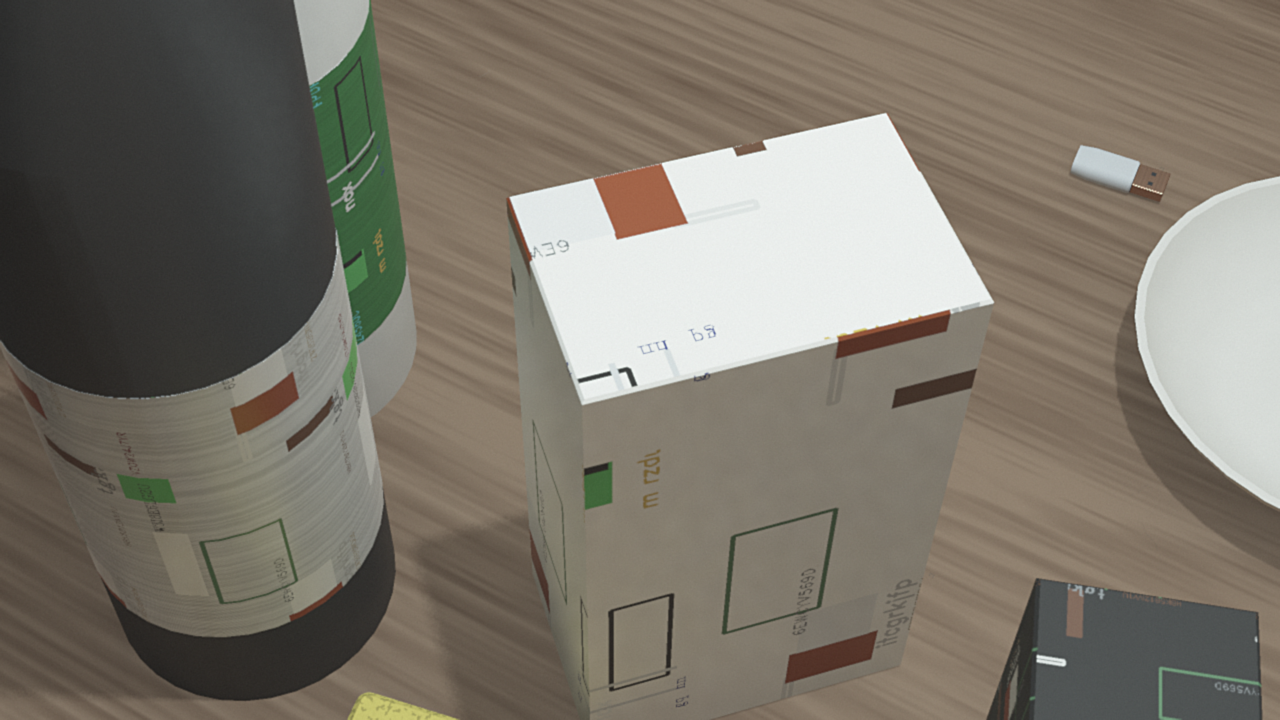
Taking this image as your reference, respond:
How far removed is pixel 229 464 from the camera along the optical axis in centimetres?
45.9

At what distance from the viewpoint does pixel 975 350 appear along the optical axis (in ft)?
1.434

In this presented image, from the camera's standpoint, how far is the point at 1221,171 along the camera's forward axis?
0.695 m

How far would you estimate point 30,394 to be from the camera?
450 mm

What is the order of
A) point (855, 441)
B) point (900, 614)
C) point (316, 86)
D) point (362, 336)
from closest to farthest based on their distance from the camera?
point (855, 441), point (316, 86), point (900, 614), point (362, 336)

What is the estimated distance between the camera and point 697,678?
1.729 ft

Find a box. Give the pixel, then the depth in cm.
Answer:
(739, 415), 42.7 cm

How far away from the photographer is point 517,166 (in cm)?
69.2

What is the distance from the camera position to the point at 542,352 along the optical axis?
44.5cm

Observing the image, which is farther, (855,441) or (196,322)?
(855,441)

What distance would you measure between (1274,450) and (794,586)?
20.5cm

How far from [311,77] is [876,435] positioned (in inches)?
7.15

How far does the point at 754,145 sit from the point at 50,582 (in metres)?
0.279

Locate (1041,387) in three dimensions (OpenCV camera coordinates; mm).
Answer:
(139, 10, 631)

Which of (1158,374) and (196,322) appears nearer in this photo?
(196,322)

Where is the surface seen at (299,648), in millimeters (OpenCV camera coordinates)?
(-101, 86, 539)

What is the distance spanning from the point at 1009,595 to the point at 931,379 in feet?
0.533

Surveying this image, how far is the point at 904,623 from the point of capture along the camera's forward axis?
541mm
